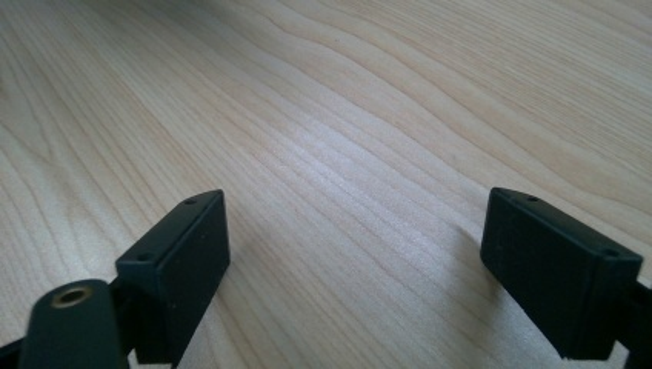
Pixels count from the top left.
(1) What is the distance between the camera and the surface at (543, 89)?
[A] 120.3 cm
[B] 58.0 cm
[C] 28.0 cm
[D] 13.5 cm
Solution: [D] 13.5 cm
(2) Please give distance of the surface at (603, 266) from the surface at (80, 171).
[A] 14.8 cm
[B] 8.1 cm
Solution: [A] 14.8 cm
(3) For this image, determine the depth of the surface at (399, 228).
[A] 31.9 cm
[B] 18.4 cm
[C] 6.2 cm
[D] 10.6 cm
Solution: [D] 10.6 cm
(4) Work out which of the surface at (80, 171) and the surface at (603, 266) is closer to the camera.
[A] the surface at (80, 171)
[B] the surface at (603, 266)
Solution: [B] the surface at (603, 266)
